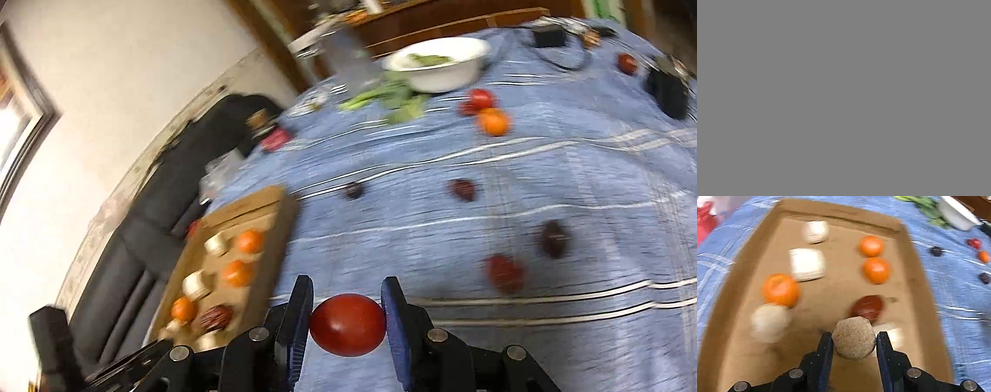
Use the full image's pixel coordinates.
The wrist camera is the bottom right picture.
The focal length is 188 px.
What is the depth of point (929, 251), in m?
0.33
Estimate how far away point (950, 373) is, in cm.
14.0
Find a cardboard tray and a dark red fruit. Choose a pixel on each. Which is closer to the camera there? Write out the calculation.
Cardboard tray: pixel (713, 315), depth ~ 11.9 cm
Dark red fruit: pixel (867, 307), depth ~ 17.4 cm
Compare the depths: 11.9 < 17.4
Answer: cardboard tray
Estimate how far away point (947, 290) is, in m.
0.27
